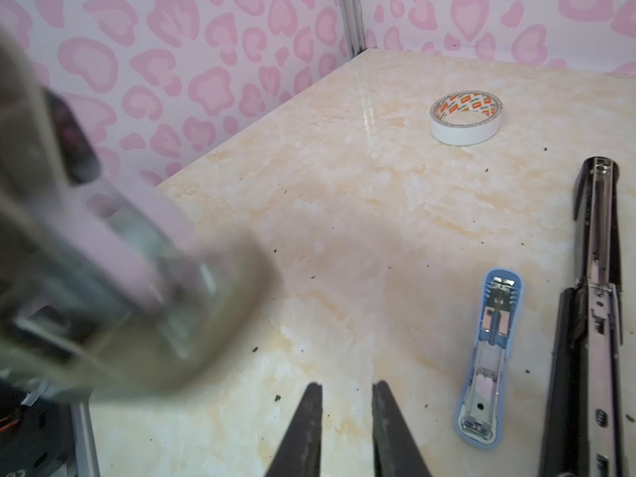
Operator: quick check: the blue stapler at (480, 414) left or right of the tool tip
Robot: right
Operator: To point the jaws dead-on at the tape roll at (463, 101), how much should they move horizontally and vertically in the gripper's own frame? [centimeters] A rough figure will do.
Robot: 18 cm right; 6 cm up
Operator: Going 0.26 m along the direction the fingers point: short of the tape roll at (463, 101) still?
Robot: yep
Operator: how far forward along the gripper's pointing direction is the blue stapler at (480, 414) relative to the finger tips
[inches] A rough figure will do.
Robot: 2 in
